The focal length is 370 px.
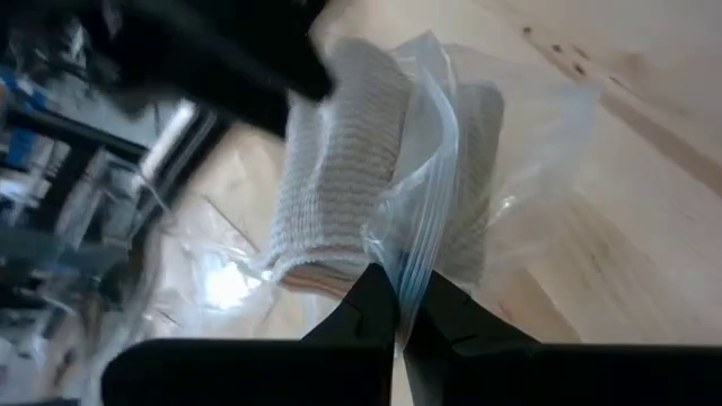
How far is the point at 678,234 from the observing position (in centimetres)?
14.7

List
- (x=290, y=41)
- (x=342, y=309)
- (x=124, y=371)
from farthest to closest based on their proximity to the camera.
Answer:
(x=290, y=41)
(x=342, y=309)
(x=124, y=371)

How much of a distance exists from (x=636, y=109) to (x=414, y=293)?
160 mm

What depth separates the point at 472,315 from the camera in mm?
67

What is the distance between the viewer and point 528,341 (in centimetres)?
6.0

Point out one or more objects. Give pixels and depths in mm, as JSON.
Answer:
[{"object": "roll", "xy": [340, 169], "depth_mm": 113}]

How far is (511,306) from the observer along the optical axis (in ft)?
0.592

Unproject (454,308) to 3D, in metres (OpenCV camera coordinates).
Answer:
(0.017, 0.020, 0.070)

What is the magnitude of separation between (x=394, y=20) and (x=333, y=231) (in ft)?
0.848

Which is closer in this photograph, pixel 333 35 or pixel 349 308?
pixel 349 308

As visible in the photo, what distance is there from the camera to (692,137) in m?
0.154

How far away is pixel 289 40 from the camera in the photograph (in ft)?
0.346

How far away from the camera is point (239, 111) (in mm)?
147

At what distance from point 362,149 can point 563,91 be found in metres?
0.141

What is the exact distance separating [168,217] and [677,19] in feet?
1.729

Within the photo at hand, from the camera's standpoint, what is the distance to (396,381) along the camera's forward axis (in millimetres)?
208

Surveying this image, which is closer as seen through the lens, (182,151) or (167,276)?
(167,276)

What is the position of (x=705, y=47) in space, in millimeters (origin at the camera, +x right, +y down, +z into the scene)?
(151, -70, 160)
